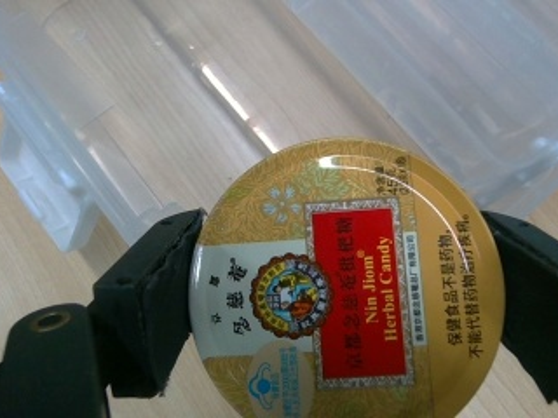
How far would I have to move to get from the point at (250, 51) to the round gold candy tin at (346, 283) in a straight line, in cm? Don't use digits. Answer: twenty-five centimetres
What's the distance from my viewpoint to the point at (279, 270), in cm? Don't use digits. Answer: seven centimetres
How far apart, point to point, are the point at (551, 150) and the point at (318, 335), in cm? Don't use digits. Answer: twenty-seven centimetres
